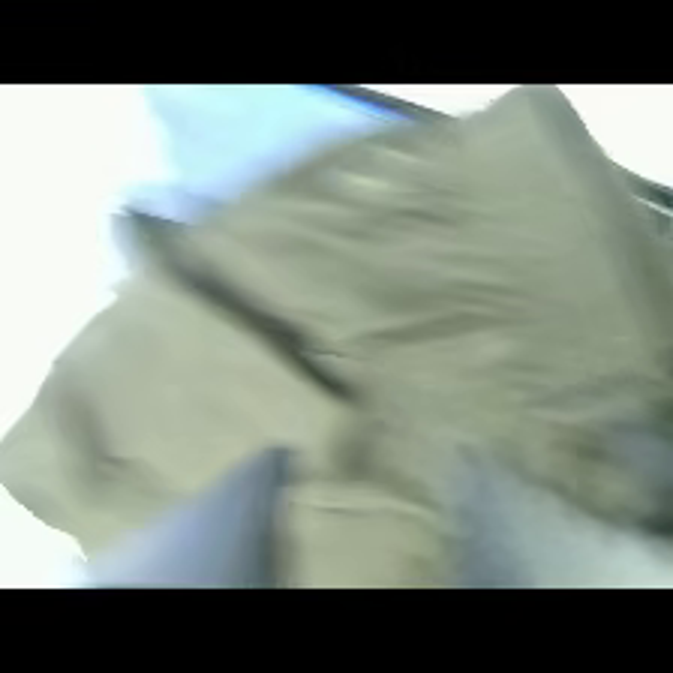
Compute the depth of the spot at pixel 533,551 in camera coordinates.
11 cm
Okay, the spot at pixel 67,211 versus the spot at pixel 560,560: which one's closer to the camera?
the spot at pixel 560,560
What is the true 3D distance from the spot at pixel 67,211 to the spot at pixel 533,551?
53 cm
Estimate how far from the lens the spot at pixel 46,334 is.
60 cm
